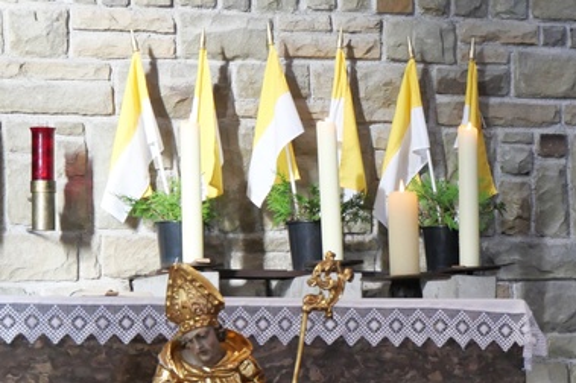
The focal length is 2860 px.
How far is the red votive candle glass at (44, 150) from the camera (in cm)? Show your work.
Edge pixels: (42, 126), (43, 180)
Physical size ≈ 21.6 cm
Apparent size = √((43 − 42)² + (180 − 126)²) = 54 px
Distance from the camera = focal length × physical size / apparent size = 2860 × 21.6 / 54 = 1144.0 cm
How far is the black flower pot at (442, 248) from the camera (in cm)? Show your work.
Edge pixels: (438, 225), (438, 272)
Physical size ≈ 18.0 cm
Apparent size = 272 − 225 = 47 px
Distance from the camera = focal length × physical size / apparent size = 2860 × 18.0 / 47 = 1095.3 cm
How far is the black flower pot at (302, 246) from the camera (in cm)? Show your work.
Edge pixels: (302, 220), (309, 272)
Physical size ≈ 20.5 cm
Apparent size = √((309 − 302)² + (272 − 220)²) = 52 px
Distance from the camera = focal length × physical size / apparent size = 2860 × 20.5 / 52 = 1127.5 cm
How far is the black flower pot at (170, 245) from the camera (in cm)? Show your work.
Edge pixels: (162, 221), (168, 268)
Physical size ≈ 18.6 cm
Apparent size = √((168 − 162)² + (268 − 221)²) = 47 px
Distance from the camera = focal length × physical size / apparent size = 2860 × 18.6 / 47 = 1131.8 cm
